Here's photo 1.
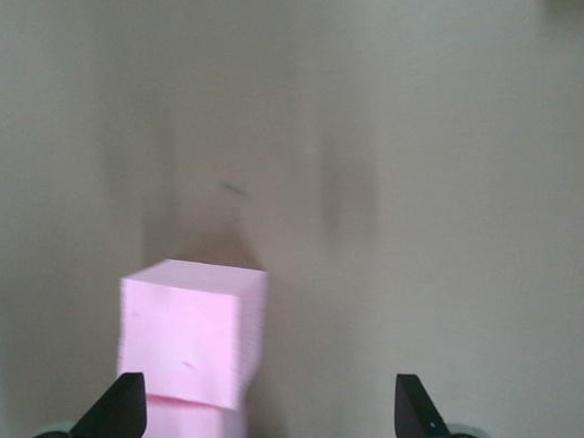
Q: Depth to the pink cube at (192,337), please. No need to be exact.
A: 209 mm
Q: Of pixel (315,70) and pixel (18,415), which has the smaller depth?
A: Pixel (315,70)
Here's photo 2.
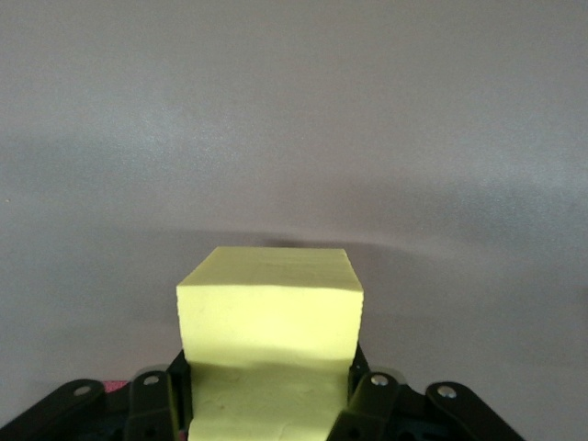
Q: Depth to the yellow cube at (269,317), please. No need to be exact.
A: 119 mm
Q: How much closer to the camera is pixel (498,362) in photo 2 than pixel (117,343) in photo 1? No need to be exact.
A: 52 mm
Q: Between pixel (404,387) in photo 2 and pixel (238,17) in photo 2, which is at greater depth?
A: Pixel (238,17) in photo 2
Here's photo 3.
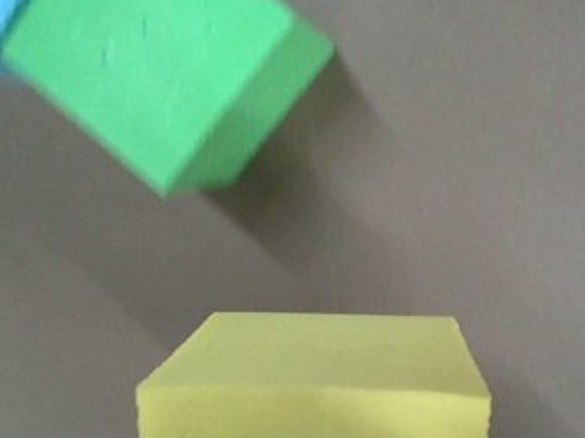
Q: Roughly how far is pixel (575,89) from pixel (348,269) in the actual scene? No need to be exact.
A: 99 mm
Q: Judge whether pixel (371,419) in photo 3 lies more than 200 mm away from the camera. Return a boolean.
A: False
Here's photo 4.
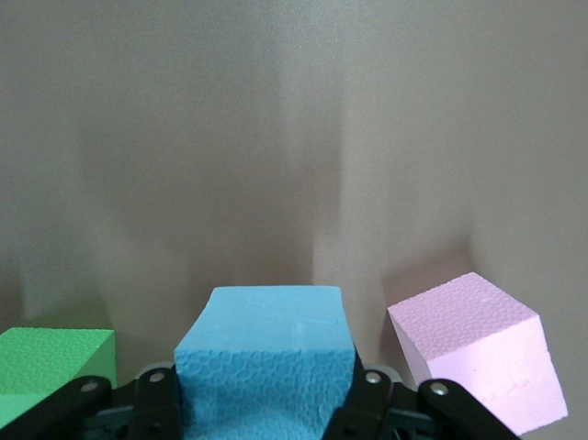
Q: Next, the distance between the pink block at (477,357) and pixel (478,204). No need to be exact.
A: 92 mm
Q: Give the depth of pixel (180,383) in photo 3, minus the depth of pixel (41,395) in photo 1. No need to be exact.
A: -168 mm
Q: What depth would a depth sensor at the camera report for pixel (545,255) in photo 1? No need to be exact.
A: 240 mm
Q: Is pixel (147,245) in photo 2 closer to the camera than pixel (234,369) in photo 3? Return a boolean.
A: False
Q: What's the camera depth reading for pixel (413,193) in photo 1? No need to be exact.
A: 247 mm
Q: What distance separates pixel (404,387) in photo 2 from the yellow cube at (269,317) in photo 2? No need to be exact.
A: 51 mm
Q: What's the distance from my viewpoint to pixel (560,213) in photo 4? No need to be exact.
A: 222 mm
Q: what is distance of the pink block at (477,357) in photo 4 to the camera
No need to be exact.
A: 172 mm
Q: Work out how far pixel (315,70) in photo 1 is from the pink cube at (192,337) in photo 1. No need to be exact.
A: 163 mm
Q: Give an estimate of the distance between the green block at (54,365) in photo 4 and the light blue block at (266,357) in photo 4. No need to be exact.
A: 138 mm
